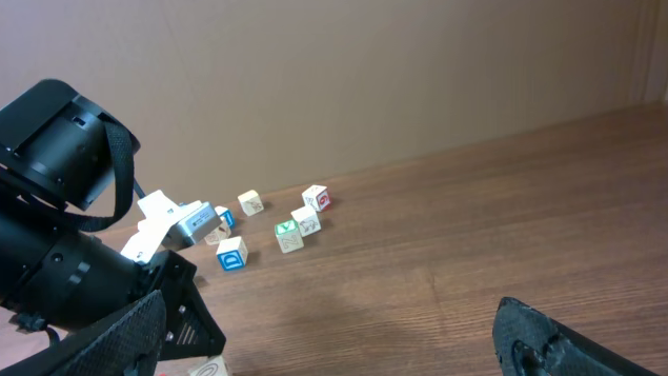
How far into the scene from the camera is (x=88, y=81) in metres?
0.558

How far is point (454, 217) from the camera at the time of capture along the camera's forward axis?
43.2cm

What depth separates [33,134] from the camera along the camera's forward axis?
0.642ft

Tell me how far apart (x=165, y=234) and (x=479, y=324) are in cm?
27.0

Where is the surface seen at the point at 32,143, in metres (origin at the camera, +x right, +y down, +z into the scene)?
(-0.177, -0.026, 0.196)

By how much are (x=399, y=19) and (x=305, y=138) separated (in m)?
0.243

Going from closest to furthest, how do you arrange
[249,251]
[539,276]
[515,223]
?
[539,276], [515,223], [249,251]

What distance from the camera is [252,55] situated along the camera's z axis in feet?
1.784

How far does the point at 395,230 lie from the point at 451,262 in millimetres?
94

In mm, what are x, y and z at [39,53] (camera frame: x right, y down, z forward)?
(-473, -216, 537)

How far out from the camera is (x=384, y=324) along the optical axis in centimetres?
31.3

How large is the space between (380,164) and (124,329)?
57.7 cm

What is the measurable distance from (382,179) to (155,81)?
412 mm

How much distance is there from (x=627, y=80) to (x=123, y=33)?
82.4cm

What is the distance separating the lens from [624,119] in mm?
554

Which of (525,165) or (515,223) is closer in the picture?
(515,223)

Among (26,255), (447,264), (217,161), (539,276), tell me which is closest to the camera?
(26,255)

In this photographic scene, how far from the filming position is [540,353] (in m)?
0.075

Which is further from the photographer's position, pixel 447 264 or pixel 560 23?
pixel 560 23

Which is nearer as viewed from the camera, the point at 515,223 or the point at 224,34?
the point at 515,223

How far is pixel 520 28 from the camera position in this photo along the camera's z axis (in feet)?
1.748

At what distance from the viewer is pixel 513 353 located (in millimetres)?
85

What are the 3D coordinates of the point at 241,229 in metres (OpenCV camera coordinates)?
(-0.150, 0.066, 0.549)
